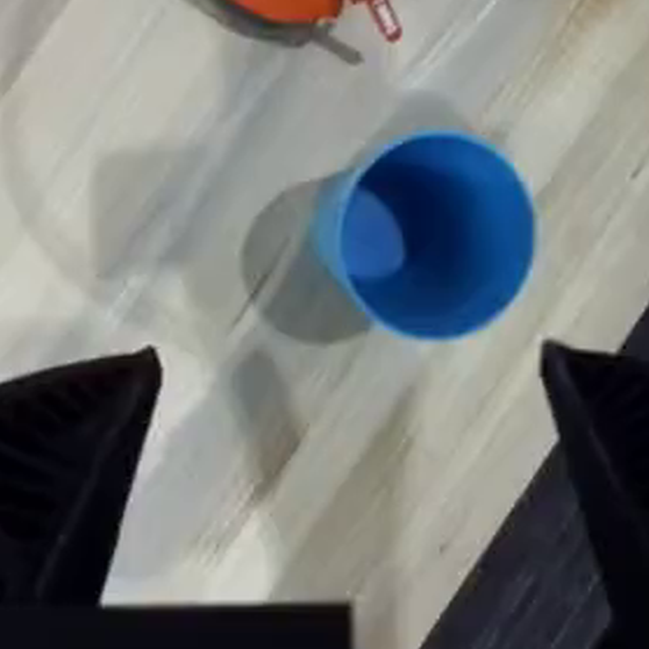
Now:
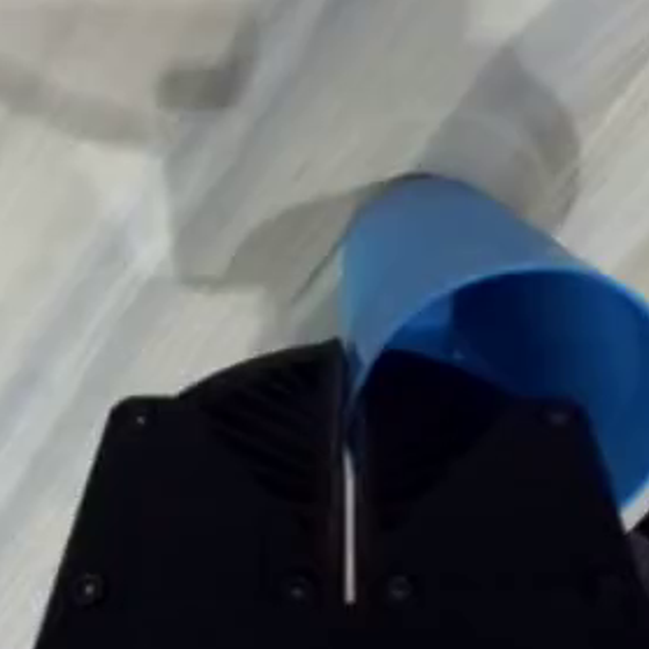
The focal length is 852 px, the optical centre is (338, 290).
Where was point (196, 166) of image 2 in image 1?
[159, 230]
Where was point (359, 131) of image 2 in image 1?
[269, 204]
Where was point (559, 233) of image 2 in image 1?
hidden
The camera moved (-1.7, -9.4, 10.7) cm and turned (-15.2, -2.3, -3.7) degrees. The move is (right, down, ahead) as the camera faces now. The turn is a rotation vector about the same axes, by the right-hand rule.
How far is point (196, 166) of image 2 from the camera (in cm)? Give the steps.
Same point in image 1: (159, 230)
Lens distortion: small
Without the rotation = (159, 230) rotated by (15.2, 2.3, 3.7) degrees = (197, -17)
Disparity in y = -17 - 166 = -183 px
Pixels from centre = -17 - 290 = -307 px
Depth = (focal length * move down - pixels from centre * move ahead) / disparity = (852 * (-9.4) - (-307) * 10.7) / (-183) = (-8008.8 - (-3284.9)) / (-183) = -4723.9 / (-183) = 25.8 cm
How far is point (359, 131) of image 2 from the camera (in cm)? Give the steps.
Same point in image 1: (269, 204)
Lens distortion: small
Without the rotation = (269, 204) rotated by (15.2, 2.3, 3.7) degrees = (314, -39)
Disparity in y = -39 - 131 = -170 px
Pixels from centre = -39 - 290 = -329 px
Depth = (focal length * move down - pixels from centre * move ahead) / disparity = (852 * (-9.4) - (-329) * 10.7) / (-170) = (-8008.8 - (-3520.3)) / (-170) = -4488.5 / (-170) = 26.4 cm
